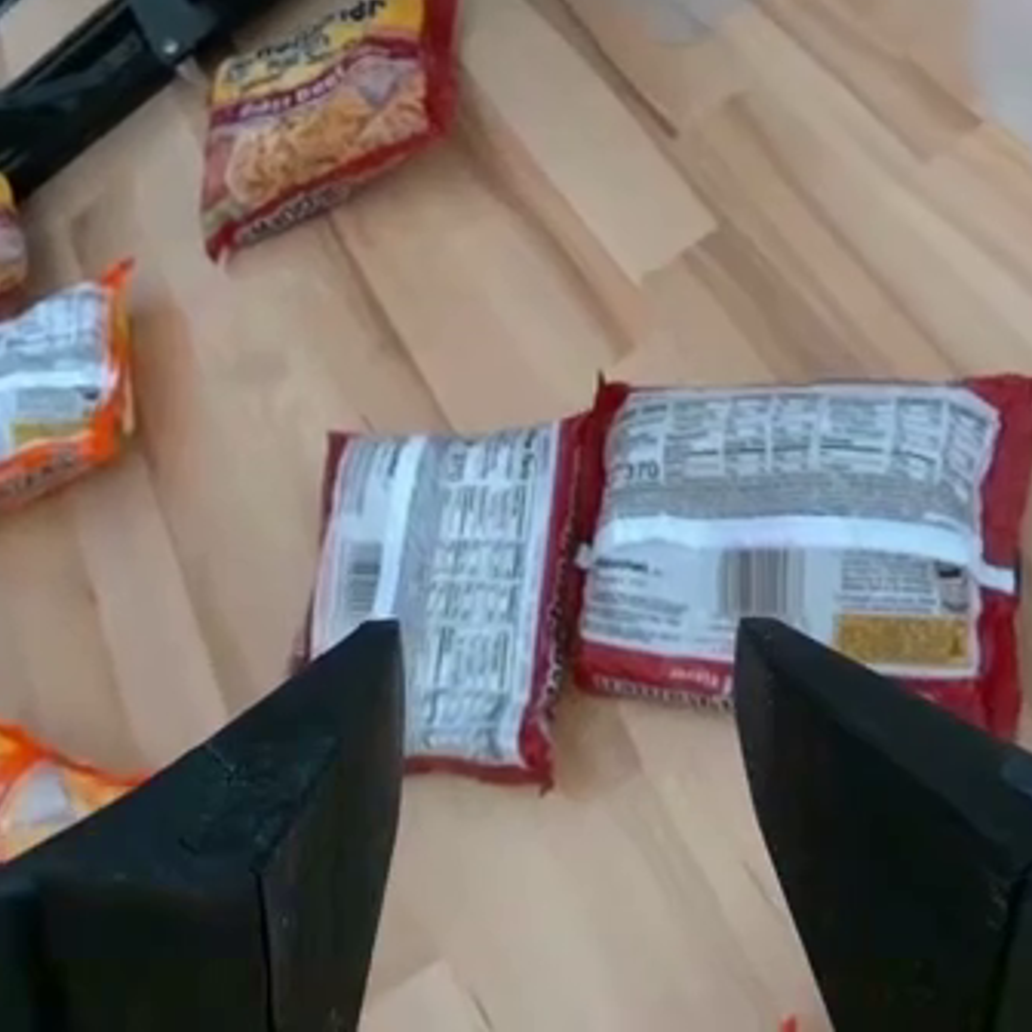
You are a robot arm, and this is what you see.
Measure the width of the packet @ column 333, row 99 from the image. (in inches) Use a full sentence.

The real width of the packet @ column 333, row 99 is roughly 5.2 inches.

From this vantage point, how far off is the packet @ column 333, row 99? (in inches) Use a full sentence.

The packet @ column 333, row 99 sits 18.2 inches from the camera.

